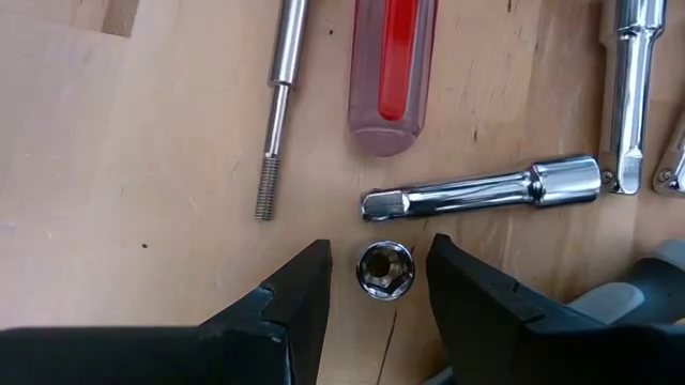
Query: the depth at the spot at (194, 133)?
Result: I'd estimate 107 millimetres.
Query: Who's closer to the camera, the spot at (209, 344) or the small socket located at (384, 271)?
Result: It's the spot at (209, 344).
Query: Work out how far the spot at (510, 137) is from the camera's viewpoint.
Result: Close to 114 millimetres.
